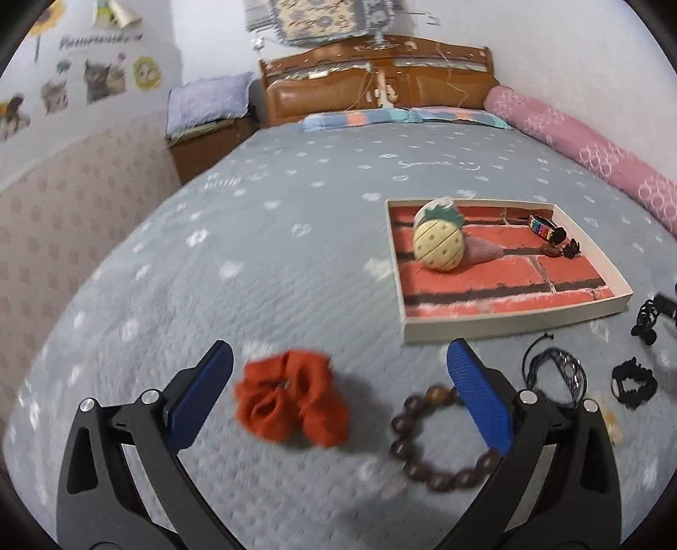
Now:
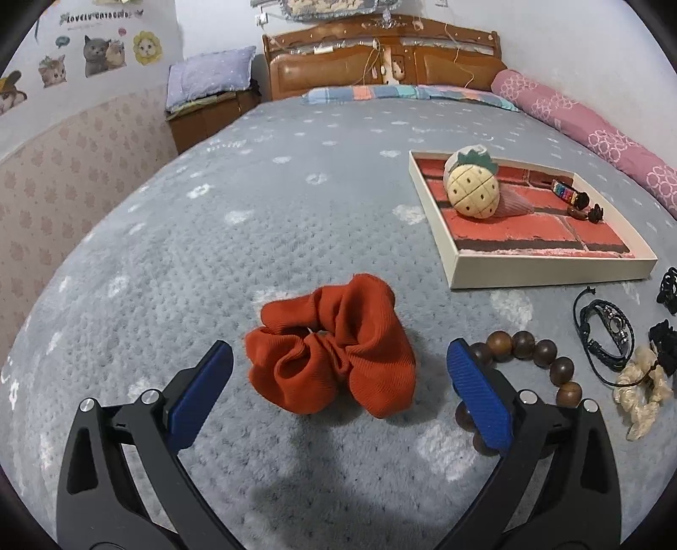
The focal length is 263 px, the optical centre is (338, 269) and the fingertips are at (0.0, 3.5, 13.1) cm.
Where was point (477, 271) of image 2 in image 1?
[425, 332]
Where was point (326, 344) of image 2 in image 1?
[289, 396]
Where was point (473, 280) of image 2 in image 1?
[423, 338]
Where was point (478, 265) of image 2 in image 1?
[425, 327]
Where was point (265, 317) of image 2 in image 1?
[247, 374]
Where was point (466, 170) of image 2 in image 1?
[431, 227]
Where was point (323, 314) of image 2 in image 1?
[288, 373]
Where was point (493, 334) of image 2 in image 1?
[431, 388]
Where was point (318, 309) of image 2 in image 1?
[285, 370]
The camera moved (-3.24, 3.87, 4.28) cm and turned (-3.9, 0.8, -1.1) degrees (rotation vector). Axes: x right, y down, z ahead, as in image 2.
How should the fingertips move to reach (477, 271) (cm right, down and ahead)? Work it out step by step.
In image 1: (425, 332)
Lens distortion: too large to triangulate
Estimated depth ≈ 17.5 cm
Right of the camera ≈ 10.3 cm
Down from the camera ≈ 0.1 cm
Offset = (right, down, depth) - fingertips = (10.3, 0.1, 17.5) - (0.0, 3.5, 13.1) = (10.3, -3.4, 4.4) cm
Is that point where the fingertips would close? no
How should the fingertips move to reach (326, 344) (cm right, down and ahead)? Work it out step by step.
In image 1: (289, 396)
Lens distortion: too large to triangulate
Estimated depth ≈ 12.6 cm
Right of the camera = (x - centre x) · depth / focal length = (326 - 338) · 12.6 / 263 = -0.6 cm
Down from the camera = (y - centre y) · depth / focal length = (344 - 269) · 12.6 / 263 = 3.6 cm
Offset = (right, down, depth) - fingertips = (-0.6, 3.6, 12.6) - (0.0, 3.5, 13.1) = (-0.6, 0.1, -0.5) cm
Is that point where the fingertips would close? yes
